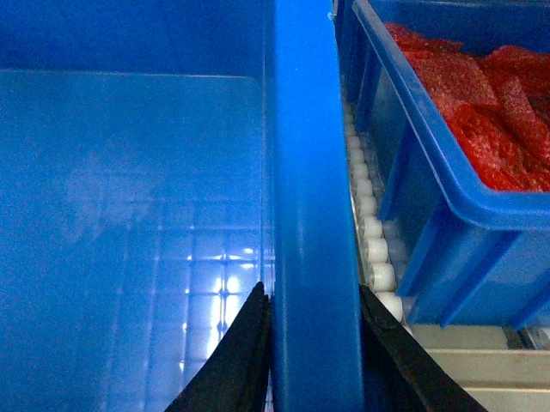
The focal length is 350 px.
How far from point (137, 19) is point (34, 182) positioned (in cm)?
13.4

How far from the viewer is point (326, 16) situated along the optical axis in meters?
0.09

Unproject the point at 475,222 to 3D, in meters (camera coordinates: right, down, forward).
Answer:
(0.111, 0.006, 0.196)

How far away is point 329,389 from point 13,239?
0.815 ft

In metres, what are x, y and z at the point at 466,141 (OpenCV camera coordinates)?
(0.208, -0.081, 0.387)

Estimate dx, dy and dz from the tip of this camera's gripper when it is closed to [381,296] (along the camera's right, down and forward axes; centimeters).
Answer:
(8.1, 5.4, 21.1)

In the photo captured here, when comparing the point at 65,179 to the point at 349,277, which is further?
the point at 65,179

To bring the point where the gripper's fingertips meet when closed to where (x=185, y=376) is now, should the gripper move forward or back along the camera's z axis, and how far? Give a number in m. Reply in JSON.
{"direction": "forward", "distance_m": 0.100}

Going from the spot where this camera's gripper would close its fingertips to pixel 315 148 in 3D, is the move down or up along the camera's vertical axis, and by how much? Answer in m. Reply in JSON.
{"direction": "up", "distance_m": 0.038}

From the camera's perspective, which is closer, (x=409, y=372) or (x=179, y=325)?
(x=409, y=372)

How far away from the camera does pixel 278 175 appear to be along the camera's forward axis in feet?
0.26

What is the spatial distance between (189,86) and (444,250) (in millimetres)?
230

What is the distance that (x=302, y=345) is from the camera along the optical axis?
70 millimetres

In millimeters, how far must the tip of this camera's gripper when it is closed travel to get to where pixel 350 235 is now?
34

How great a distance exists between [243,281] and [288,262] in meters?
0.16

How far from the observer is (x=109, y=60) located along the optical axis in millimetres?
257

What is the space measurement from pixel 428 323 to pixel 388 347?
285 millimetres

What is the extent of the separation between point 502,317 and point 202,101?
316mm

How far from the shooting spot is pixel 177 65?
0.26 meters

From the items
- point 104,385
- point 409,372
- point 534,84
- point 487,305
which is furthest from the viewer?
point 534,84

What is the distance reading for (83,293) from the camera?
0.22 m

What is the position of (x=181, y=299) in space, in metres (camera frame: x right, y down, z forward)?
(-0.064, 0.056, 0.221)

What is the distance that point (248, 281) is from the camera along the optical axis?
225 millimetres

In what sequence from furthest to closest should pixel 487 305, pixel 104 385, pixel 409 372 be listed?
pixel 487 305 > pixel 104 385 > pixel 409 372

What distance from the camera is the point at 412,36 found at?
0.55m

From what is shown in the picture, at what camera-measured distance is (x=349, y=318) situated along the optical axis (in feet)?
0.23
